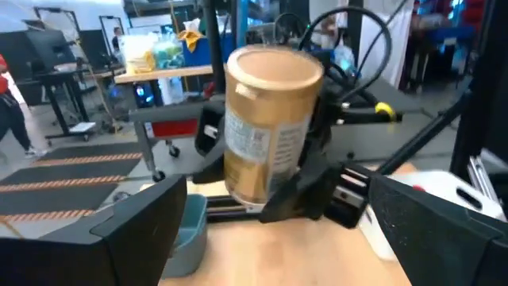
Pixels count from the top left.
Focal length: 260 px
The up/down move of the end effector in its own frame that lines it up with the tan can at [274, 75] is 1.7 inches up.
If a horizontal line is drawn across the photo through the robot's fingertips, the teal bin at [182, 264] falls below it.
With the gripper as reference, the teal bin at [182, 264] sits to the left.
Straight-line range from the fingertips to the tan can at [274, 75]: 2.9 inches.
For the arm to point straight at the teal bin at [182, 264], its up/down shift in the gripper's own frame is 10.5 inches down.
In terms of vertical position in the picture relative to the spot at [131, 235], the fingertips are further up.
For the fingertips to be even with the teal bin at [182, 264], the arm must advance 8.9 inches.
